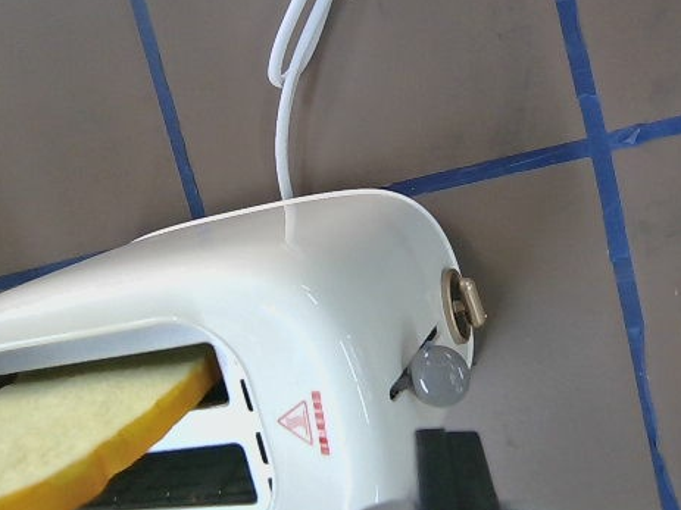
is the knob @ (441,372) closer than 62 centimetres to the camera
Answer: Yes.
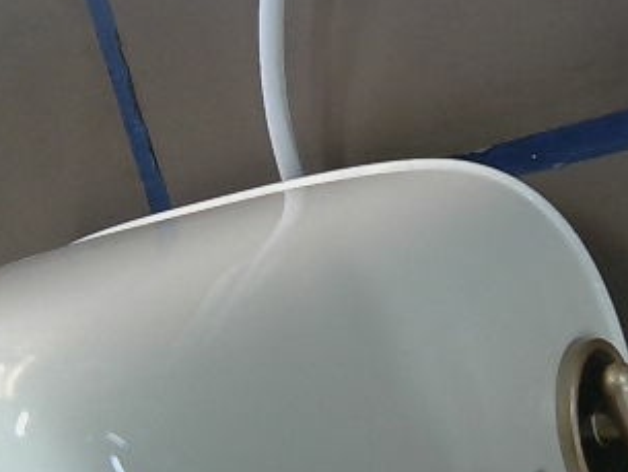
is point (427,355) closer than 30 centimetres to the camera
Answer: Yes.
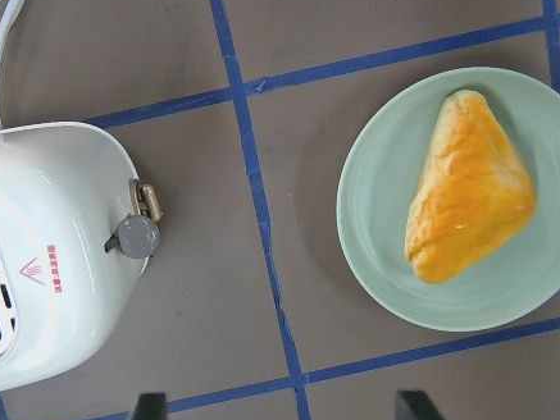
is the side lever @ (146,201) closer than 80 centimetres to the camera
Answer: Yes.
